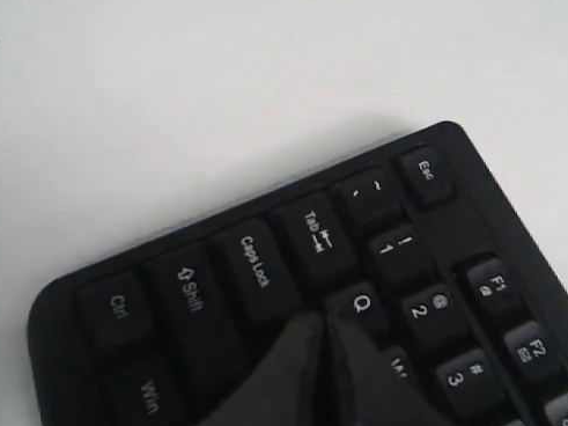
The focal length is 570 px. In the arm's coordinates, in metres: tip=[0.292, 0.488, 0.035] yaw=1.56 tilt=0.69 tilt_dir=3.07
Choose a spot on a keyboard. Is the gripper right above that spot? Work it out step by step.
Keyboard: at (403, 236)
Going straight down, the gripper lands at: (308, 391)
Offset right in the picture ~ 0.025 m
Offset up in the picture ~ 0.041 m
Picture right, in the arm's axes = (cos(yaw), sin(yaw)) = (cos(1.56), sin(1.56)) = (0.011, 1.000)
Picture up, in the arm's axes = (-sin(yaw), cos(yaw)) = (-1.000, 0.011)
Move = offset right * picture right + offset up * picture up = 0.025 * (0.011, 1.000) + 0.041 * (-1.000, 0.011) = (-0.041, 0.025) m
New position = tip + move = (0.292, 0.488) + (-0.041, 0.025) = (0.251, 0.513) m
Distance to move = sqrt((-0.041)**2 + 0.025**2) = 0.048 m
Lined up (within 0.02 m)? 0.048 >= 0.02, so no
